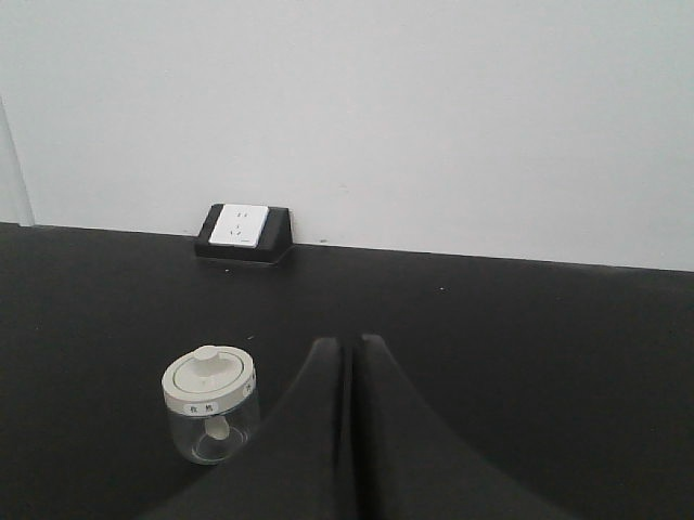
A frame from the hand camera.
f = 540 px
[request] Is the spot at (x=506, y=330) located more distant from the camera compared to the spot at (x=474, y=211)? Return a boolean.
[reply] False
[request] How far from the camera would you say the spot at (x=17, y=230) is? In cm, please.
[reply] Approximately 107.8 centimeters.
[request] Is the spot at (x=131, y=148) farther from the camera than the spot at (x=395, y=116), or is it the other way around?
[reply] I'd go with the spot at (x=131, y=148).
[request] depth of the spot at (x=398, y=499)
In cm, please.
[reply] 6.5 centimeters or so.
